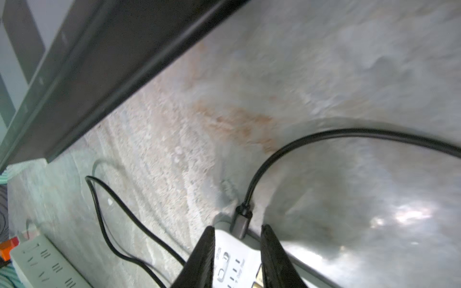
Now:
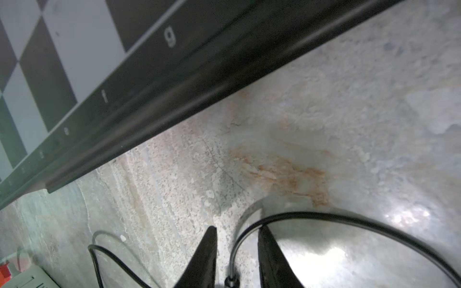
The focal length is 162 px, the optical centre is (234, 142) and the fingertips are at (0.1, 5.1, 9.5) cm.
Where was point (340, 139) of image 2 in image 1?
[284, 83]
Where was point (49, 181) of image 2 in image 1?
[47, 150]
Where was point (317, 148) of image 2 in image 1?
[265, 94]
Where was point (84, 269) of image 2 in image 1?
[80, 234]
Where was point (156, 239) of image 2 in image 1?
[137, 199]
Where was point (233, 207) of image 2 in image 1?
[198, 161]
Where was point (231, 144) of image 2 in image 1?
[193, 98]
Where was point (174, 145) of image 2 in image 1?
[147, 105]
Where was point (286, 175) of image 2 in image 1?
[241, 124]
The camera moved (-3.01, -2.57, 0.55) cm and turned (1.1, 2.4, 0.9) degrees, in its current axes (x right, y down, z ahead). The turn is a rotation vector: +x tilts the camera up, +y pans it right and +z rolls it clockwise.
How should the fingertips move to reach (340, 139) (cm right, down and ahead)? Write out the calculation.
In image 1: (284, 83)
Lens distortion: small
With the camera's turn undone = (284, 83) rotated by (-1.1, -2.4, -0.9) degrees = (275, 86)
Parallax in x = 275 − 340 = -65 px
Pixels from centre = 275 − 234 = 41 px
Depth = (focal length × move right − pixels from centre × move ahead) ÷ parallax = (162 × (-3.01) − 41 × 0.55) ÷ (-65) = (-487.62 − 22.55) ÷ (-65) = -510.17 ÷ (-65) = 7.8 cm
Right of the camera = (x − centre x) × depth ÷ focal length = (340 − 234) × 7.8 ÷ 162 = 5.1 cm
Down from the camera = (y − centre y) × depth ÷ focal length = (139 − 142) × 7.8 ÷ 162 = -0.1 cm
Offset = (right, down, depth) − fingertips = (5.1, -0.1, 7.8) − (0.1, 5.1, 9.5) = (5.0, -5.2, -1.7) cm
Is that point where the fingertips would close? no
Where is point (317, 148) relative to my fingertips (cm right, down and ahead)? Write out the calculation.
In image 1: (265, 94)
Lens distortion: small
With the camera's turn undone = (265, 94) rotated by (-1.1, -2.4, -0.9) degrees = (257, 97)
Parallax in x = 257 − 317 = -60 px
Pixels from centre = 257 − 234 = 23 px
Depth = (focal length × move right − pixels from centre × move ahead) ÷ parallax = (162 × (-3.01) − 23 × 0.55) ÷ (-60) = (-487.62 − 12.65) ÷ (-60) = -500.27 ÷ (-60) = 8.3 cm
Right of the camera = (x − centre x) × depth ÷ focal length = (317 − 234) × 8.3 ÷ 162 = 4.3 cm
Down from the camera = (y − centre y) × depth ÷ focal length = (148 − 142) × 8.3 ÷ 162 = 0.3 cm
Offset = (right, down, depth) − fingertips = (4.3, 0.3, 8.3) − (0.1, 5.1, 9.5) = (4.2, -4.8, -1.2) cm
Is that point where the fingertips would close? no
